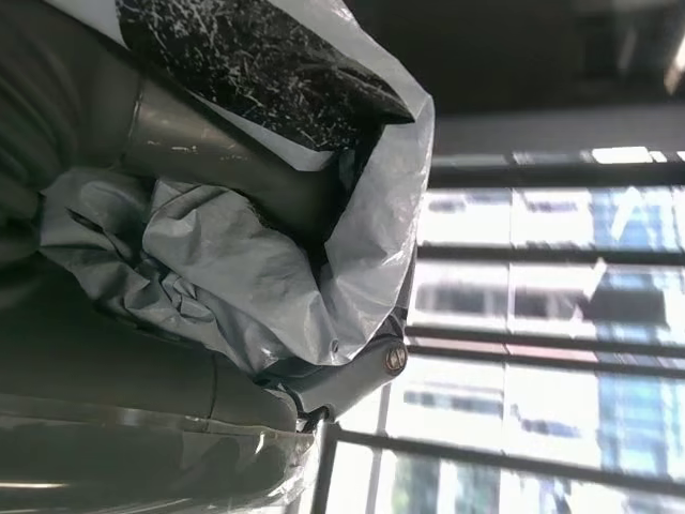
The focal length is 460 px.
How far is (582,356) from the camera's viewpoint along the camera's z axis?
8.570 ft

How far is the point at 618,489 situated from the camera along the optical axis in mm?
2276

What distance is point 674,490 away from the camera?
7.159ft

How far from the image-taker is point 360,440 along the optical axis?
9.659 feet

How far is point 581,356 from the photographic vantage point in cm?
261.6

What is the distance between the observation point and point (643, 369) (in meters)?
2.456
